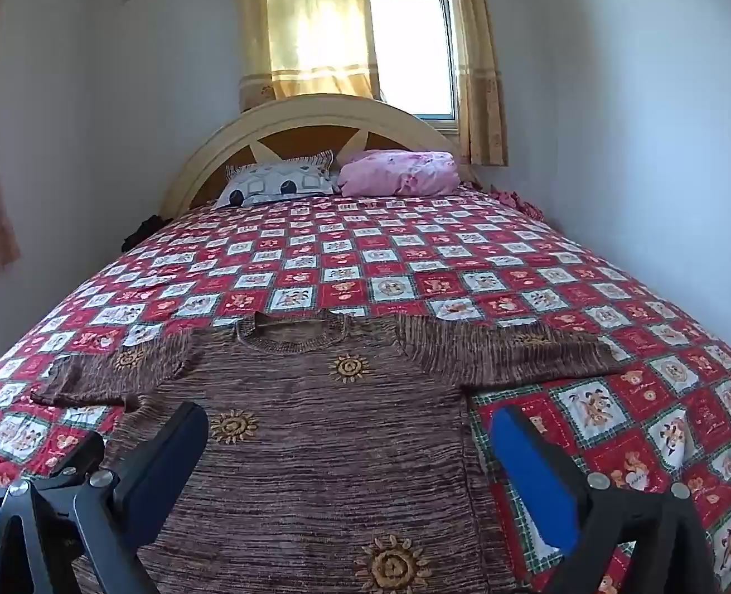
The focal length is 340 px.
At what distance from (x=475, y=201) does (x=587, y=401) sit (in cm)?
120.7

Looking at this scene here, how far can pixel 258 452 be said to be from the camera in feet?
1.009

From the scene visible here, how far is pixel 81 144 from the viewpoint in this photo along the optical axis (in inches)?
55.98

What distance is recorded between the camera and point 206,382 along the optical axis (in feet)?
1.351

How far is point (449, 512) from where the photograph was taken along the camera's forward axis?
0.773 feet

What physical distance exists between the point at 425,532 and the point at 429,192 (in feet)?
4.711

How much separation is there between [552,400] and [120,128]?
8.126 ft

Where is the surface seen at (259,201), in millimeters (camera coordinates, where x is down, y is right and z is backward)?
(-466, -510, -1555)

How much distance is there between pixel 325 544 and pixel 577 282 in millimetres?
687

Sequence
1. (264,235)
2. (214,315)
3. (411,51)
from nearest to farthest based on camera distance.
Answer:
(214,315)
(264,235)
(411,51)

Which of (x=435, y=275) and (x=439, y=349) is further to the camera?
(x=435, y=275)

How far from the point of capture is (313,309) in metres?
0.589

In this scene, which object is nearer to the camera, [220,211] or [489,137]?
[220,211]

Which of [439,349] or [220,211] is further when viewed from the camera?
[220,211]

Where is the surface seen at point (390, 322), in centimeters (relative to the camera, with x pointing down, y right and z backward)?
(3.8, 3.7, -50.3)

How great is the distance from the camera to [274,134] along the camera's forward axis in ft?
5.590

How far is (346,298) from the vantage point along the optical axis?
24.33 inches

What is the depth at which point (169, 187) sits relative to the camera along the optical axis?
177.9 cm

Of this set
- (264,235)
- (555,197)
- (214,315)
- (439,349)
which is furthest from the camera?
(555,197)

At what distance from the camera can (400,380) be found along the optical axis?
393 mm

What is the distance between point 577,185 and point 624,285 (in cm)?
150.6

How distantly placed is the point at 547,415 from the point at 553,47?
2.440m

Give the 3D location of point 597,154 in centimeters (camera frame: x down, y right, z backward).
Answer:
(-82.9, 135.6, -153.0)
